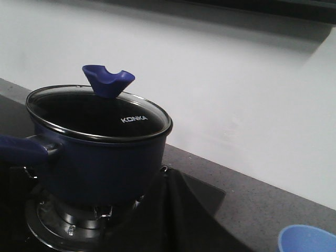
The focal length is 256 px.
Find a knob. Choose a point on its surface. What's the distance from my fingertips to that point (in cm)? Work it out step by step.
Where the fingertips would meet: pixel (171, 190), depth ≈ 11.7 cm
Knob: pixel (108, 79), depth ≈ 30.0 cm
Forward = object depth - fingertip depth = 30.0 - 11.7 = 18.3 cm
Right of the fingertips ≈ -7.2 cm
Down from the fingertips ≈ -8.0 cm
Straight-line distance = sqrt(forward^2 + right^2 + down^2) = sqrt(18.3^2 + (-7.2)^2 + (-8.0)^2) = 21.2 cm
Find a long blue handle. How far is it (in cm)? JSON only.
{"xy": [23, 149], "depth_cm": 22.8}
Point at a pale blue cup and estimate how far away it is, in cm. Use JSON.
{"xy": [307, 238], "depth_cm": 24.9}
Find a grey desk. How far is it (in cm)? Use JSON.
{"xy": [262, 204], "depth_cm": 45.6}
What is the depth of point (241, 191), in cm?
47.9
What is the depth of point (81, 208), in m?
0.303
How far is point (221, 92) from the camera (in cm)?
53.3
